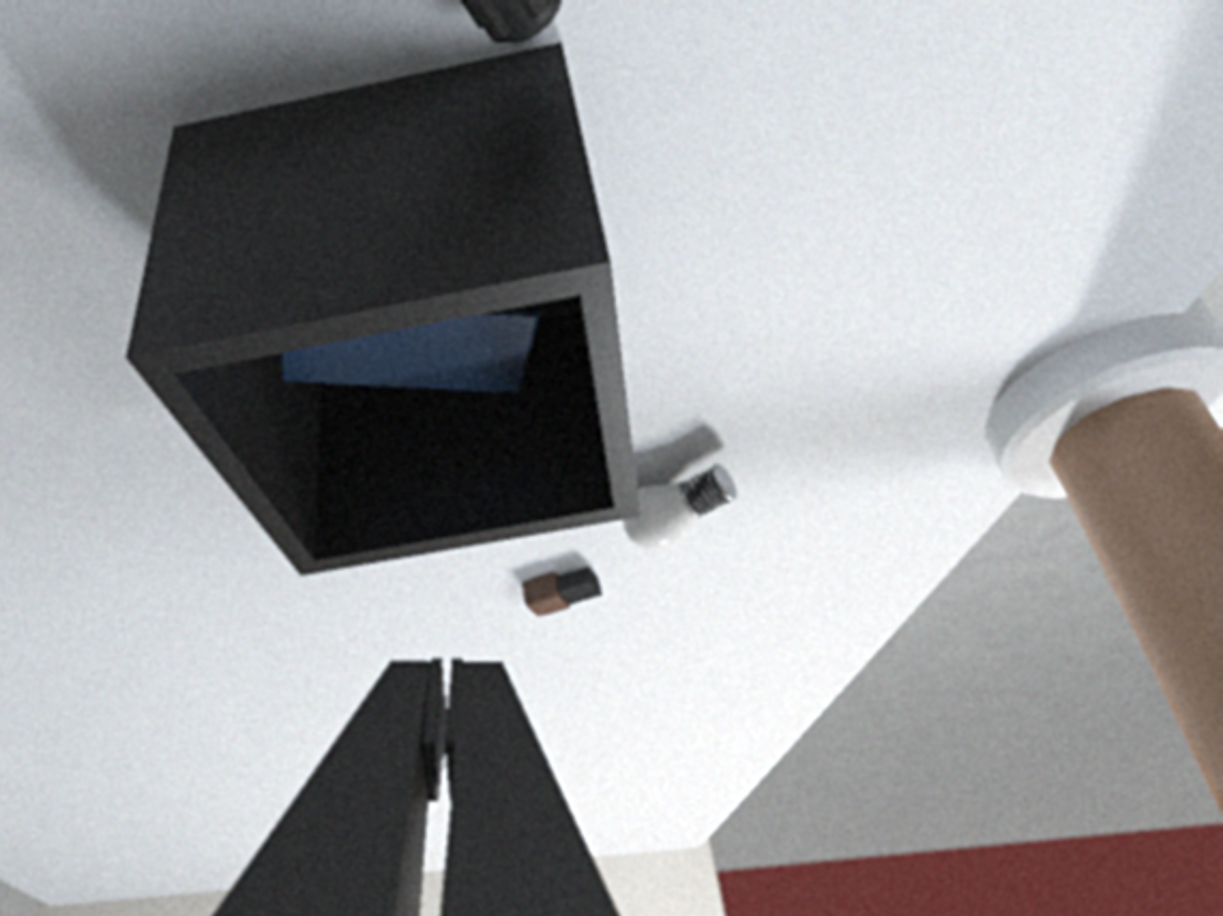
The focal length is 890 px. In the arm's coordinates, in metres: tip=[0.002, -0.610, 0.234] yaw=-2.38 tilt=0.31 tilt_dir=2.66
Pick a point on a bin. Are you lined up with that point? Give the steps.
Bin: pixel (376, 256)
Where the gripper would land: (416, 56)
Gap right in the picture ≈ -0.010 m
Gap up in the picture ≈ -0.007 m
Picture right, in the arm's axes = (cos(yaw), sin(yaw)) = (cos(-2.38), sin(-2.38)) = (-0.724, -0.690)
Picture up, in the arm's axes = (-sin(yaw), cos(yaw)) = (0.690, -0.724)
Move = gap right × picture right + gap up × picture up = -0.010 × (-0.724, -0.690) + (-0.007) × (0.690, -0.724) = (0.002, 0.012) m
New position = tip + move = (0.002, -0.610) + (0.002, 0.012) = (0.004, -0.598) m
Length of the move = √(0.002² + 0.012²) = 0.012 m
Lined up (within 0.02 m)? 0.012 < 0.02, so yes
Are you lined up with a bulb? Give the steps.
Bulb: pixel (679, 507)
Where the gripper would land: (416, 56)
Gap right in the picture ≈ 0.088 m
Gap up in the picture ≈ -0.177 m
Picture right, in the arm's axes = (cos(yaw), sin(yaw)) = (cos(-2.38), sin(-2.38)) = (-0.724, -0.690)
Picture up, in the arm's axes = (-sin(yaw), cos(yaw)) = (0.690, -0.724)
Move = gap right × picture right + gap up × picture up = 0.088 × (-0.724, -0.690) + (-0.177) × (0.690, -0.724) = (-0.186, 0.067) m
New position = tip + move = (0.002, -0.610) + (-0.186, 0.067) = (-0.184, -0.543) m
Length of the move = √((-0.186)² + 0.067²) = 0.198 m
Lined up (within 0.02 m)? 0.198 ≥ 0.02, so no
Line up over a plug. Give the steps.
Plug: pixel (561, 591)
Where the gripper would land: (416, 56)
Gap right in the picture ≈ 0.044 m
Gap up in the picture ≈ -0.252 m
Picture right, in the arm's axes = (cos(yaw), sin(yaw)) = (cos(-2.38), sin(-2.38)) = (-0.724, -0.690)
Picture up, in the arm's axes = (-sin(yaw), cos(yaw)) = (0.690, -0.724)
Move = gap right × picture right + gap up × picture up = 0.044 × (-0.724, -0.690) + (-0.252) × (0.690, -0.724) = (-0.206, 0.152) m
New position = tip + move = (0.002, -0.610) + (-0.206, 0.152) = (-0.204, -0.458) m
Length of the move = √((-0.206)² + 0.152²) = 0.256 m
Lined up before the move (within 0.02 m)? 0.256 ≥ 0.02, so no
